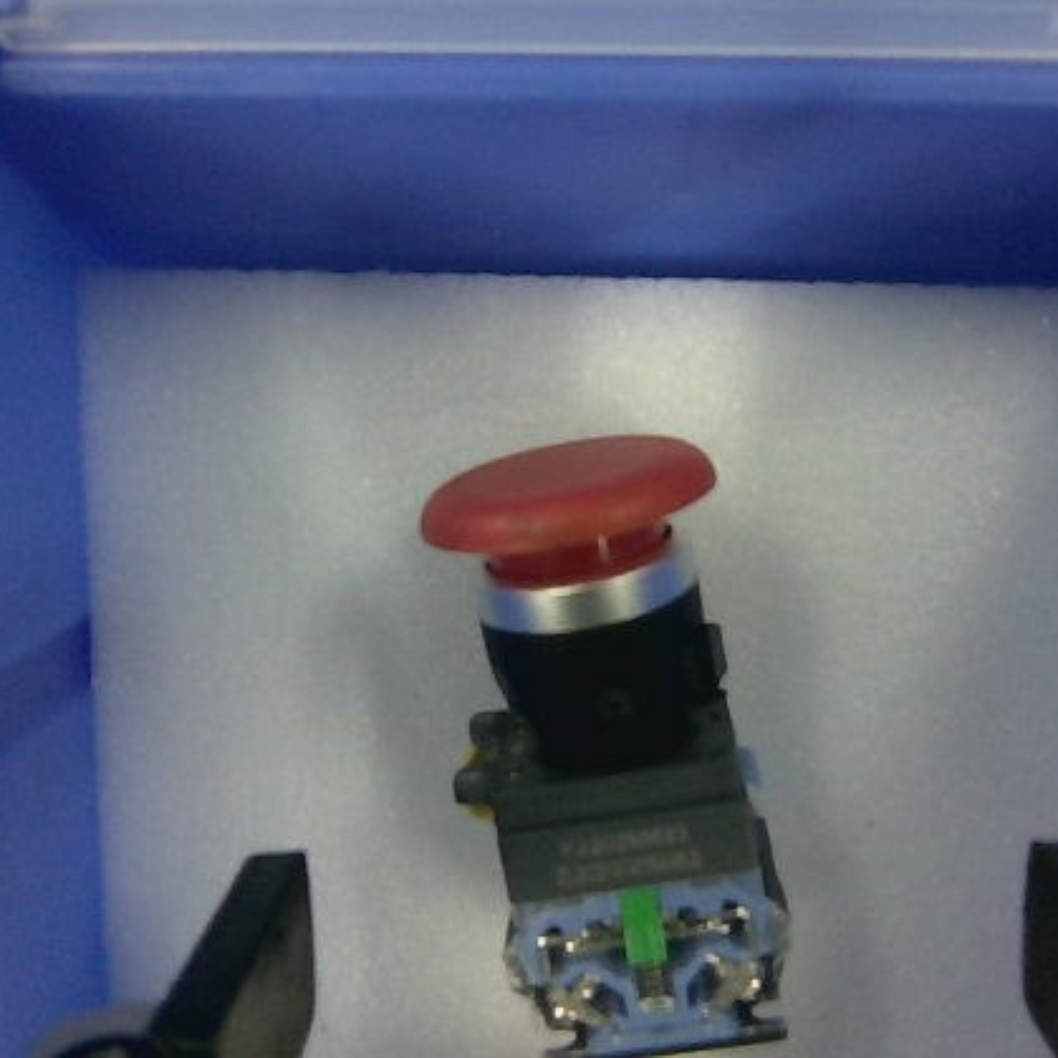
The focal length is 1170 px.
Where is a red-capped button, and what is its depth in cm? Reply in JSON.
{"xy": [561, 513], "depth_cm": 14.3}
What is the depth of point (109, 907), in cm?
18.5
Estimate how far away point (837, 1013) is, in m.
0.186
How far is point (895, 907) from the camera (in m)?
0.183
